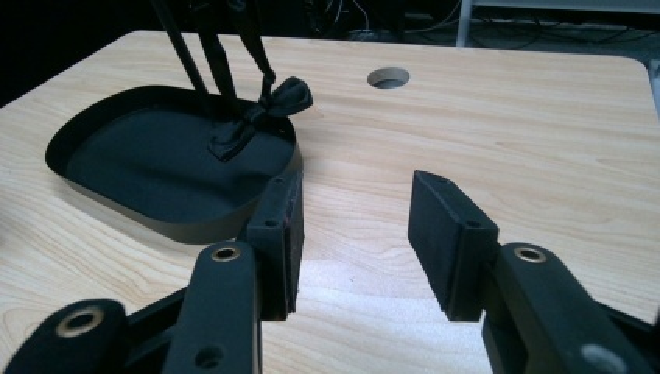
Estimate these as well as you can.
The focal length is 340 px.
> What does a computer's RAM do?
Temporarily holds data in use
> Say the depth of the point at (355, 136).
336 millimeters
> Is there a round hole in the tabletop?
Yes, there is a round hole toward the back of the table.
> If I'm looking through this camera, how far away is the point at (548, 58)?
378 millimeters
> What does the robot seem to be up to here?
Possibly reaching for a dark basket
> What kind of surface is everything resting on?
Things are resting on a table with a light wood-grain top.
> Compared with the point at (346, 312), is the point at (184, 248) closer to the camera? Reply YES or NO.
NO
> Find the depth of the bow @ (268, 109).
283 millimeters
